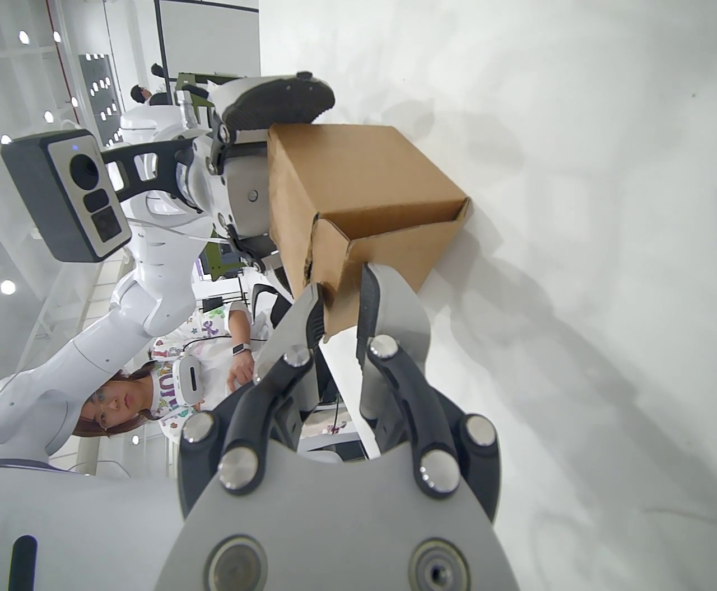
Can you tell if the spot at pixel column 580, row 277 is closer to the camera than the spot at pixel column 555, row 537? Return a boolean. True
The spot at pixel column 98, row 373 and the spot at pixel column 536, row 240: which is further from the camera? The spot at pixel column 98, row 373
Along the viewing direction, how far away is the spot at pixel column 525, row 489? 133 mm
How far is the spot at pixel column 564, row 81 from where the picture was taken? 84 mm
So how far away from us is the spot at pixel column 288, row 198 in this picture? 140 mm
